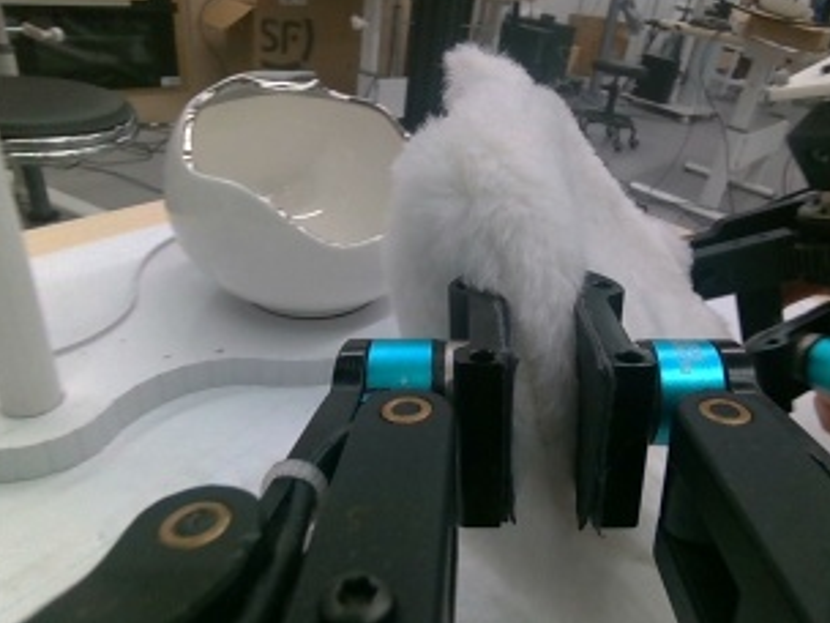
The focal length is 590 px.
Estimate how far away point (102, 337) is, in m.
0.27
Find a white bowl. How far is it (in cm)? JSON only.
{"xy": [282, 146], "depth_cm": 32.9}
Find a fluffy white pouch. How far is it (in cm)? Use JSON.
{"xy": [514, 214], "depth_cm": 10.7}
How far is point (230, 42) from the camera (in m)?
2.38
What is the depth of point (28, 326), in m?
0.21
